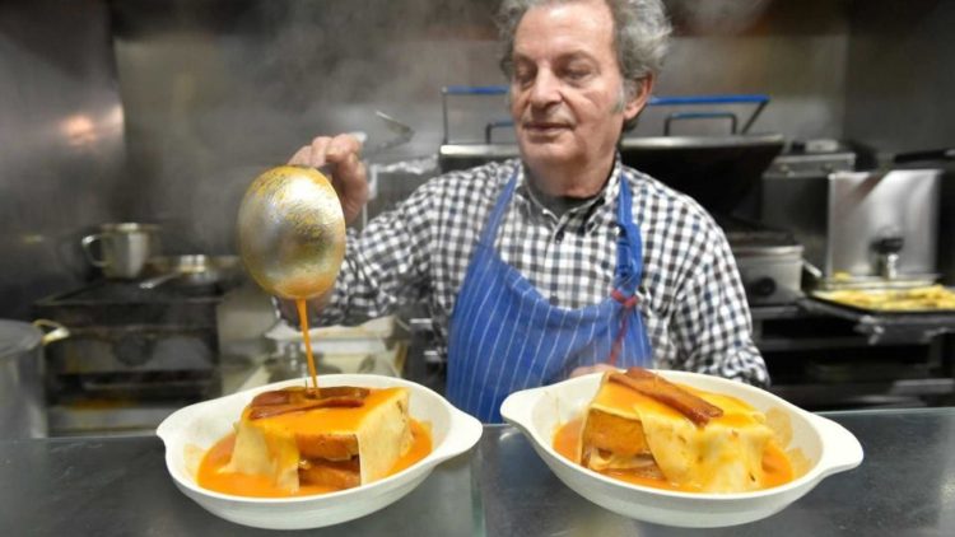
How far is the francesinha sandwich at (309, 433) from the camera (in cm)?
72.9
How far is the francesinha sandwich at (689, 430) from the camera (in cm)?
73.3
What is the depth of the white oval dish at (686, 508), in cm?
65.8
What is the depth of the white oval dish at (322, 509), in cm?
69.9
